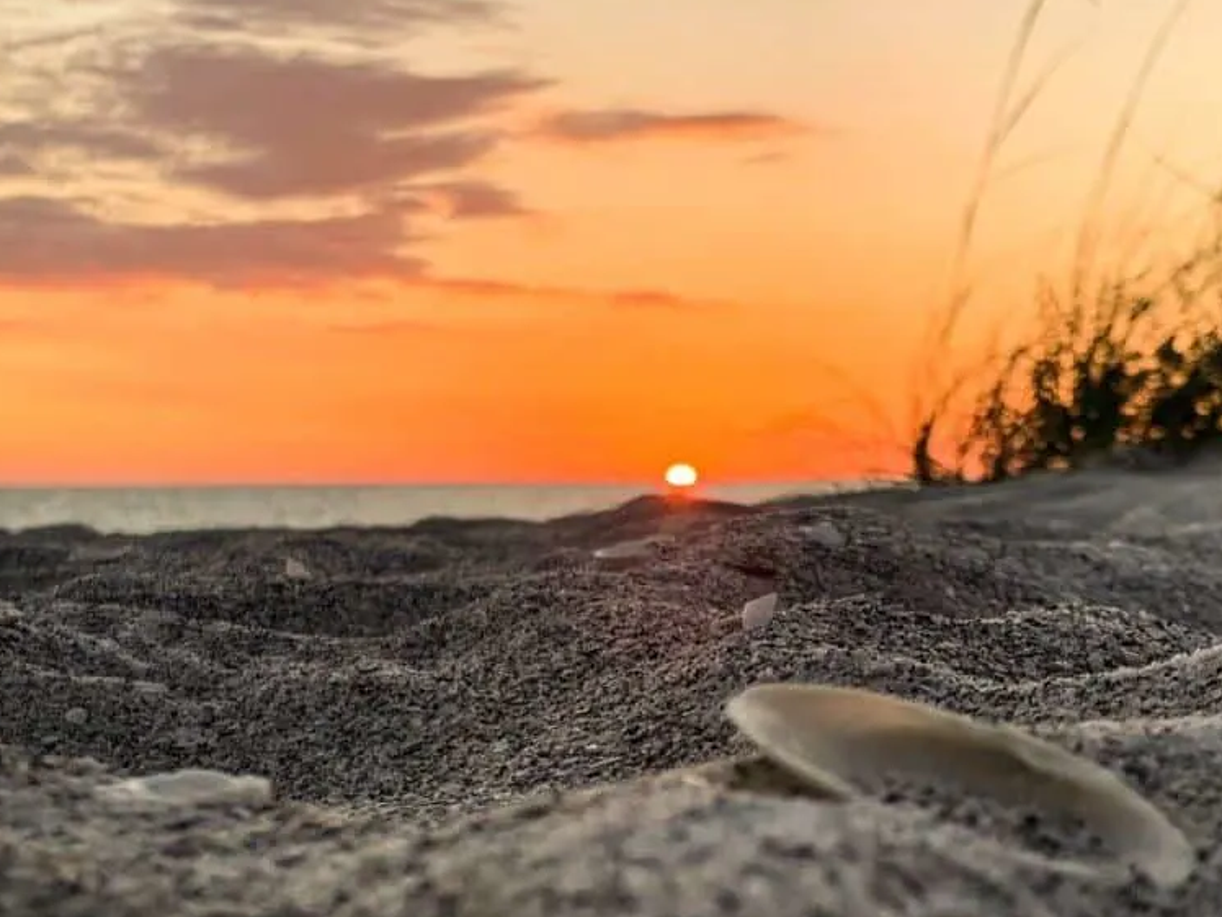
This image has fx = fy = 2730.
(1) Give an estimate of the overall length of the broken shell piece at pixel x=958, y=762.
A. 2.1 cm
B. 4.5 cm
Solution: B.
